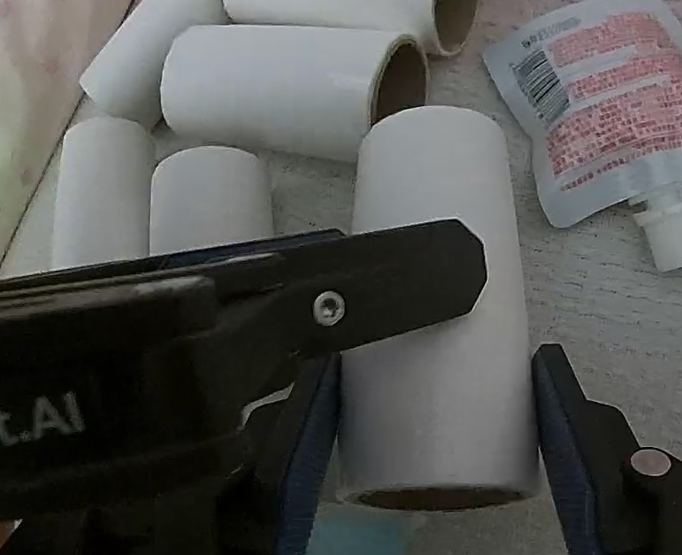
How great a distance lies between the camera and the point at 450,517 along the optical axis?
0.14 metres

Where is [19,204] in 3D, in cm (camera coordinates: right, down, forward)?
(-17.6, -3.3, 25.5)

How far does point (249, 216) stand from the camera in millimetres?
164

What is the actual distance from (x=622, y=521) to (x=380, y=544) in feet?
0.21

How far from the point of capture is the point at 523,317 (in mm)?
107

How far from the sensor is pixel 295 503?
0.08 metres

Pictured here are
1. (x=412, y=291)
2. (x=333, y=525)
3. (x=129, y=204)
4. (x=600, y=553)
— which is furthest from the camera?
(x=129, y=204)

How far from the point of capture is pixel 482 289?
0.10 m

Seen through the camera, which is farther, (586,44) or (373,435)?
(586,44)

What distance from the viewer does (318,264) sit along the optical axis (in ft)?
0.25

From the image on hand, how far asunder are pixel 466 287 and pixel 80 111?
25.2 cm

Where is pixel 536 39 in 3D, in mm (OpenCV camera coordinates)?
(61, -76, 154)

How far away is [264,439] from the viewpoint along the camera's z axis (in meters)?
0.09

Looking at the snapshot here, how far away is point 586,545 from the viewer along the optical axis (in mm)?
67

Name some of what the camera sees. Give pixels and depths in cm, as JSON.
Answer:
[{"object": "white spout", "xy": [670, 230], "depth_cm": 12.3}]

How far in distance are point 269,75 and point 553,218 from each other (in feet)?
0.33

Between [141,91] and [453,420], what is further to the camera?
[141,91]
